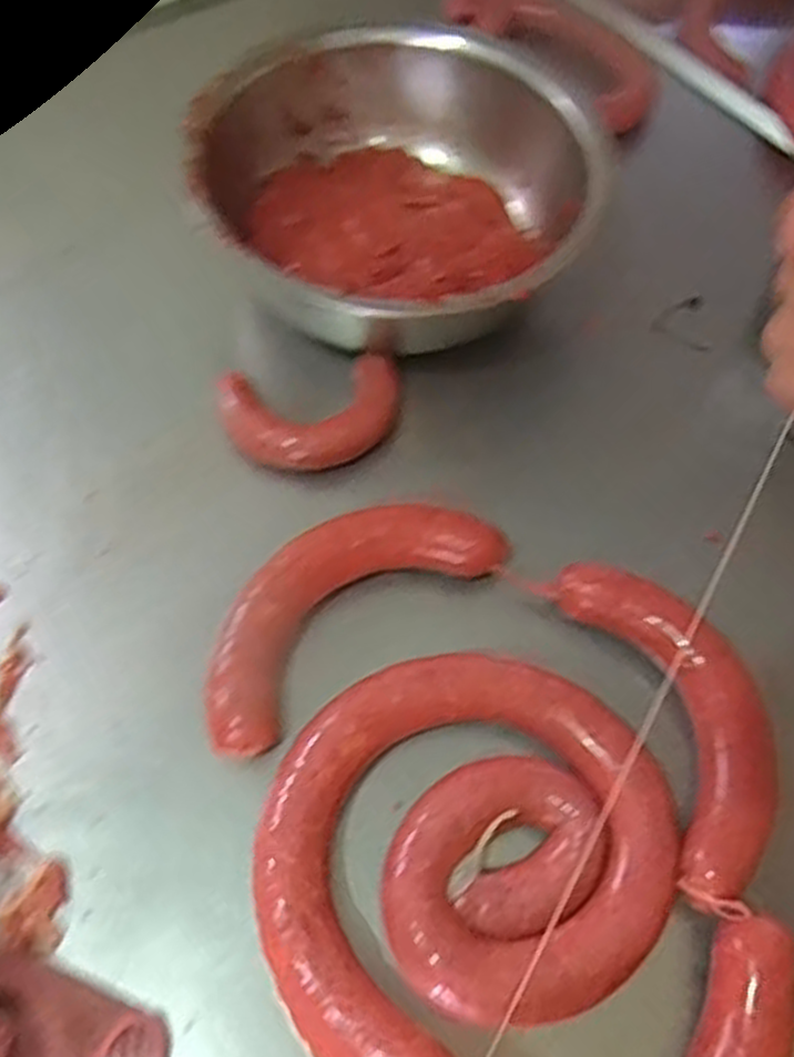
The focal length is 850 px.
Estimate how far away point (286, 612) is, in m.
0.561
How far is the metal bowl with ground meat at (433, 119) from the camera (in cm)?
70.6
